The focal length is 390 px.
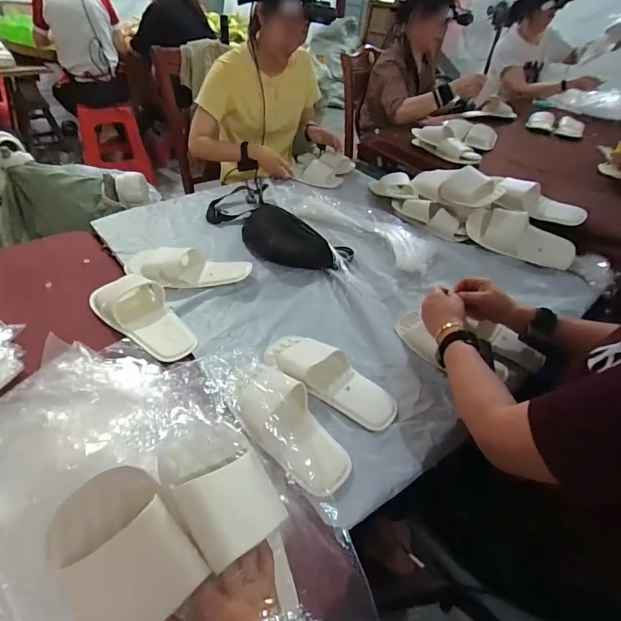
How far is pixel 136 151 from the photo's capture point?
2.154 metres

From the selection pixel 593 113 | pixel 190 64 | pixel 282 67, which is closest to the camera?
pixel 282 67

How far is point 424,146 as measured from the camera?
3.921 ft

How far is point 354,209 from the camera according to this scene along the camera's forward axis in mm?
1046

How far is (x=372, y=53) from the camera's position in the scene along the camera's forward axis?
1573mm

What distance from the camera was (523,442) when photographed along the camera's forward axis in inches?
17.95

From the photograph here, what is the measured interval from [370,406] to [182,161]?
1.266 m

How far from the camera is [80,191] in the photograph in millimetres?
1160

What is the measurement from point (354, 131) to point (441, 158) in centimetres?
59.9

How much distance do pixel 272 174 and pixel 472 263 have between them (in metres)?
0.634

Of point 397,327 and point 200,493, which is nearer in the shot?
point 200,493

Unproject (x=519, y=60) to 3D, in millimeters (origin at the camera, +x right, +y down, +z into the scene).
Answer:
(920, -1099, 1729)

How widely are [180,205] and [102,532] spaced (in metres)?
0.878

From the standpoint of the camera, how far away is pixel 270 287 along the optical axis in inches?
33.47

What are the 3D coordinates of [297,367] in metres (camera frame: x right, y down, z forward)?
(-0.022, 0.095, 0.655)

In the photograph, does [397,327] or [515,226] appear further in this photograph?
[515,226]

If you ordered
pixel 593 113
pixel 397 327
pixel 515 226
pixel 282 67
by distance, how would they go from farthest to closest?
1. pixel 593 113
2. pixel 282 67
3. pixel 515 226
4. pixel 397 327

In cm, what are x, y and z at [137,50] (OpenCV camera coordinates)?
(-89.9, -134.9, 204.3)

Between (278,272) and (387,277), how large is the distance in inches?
10.12

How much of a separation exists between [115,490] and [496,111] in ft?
5.458

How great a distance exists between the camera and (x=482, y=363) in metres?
0.602

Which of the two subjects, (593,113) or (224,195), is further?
(593,113)

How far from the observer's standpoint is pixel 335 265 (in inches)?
35.03
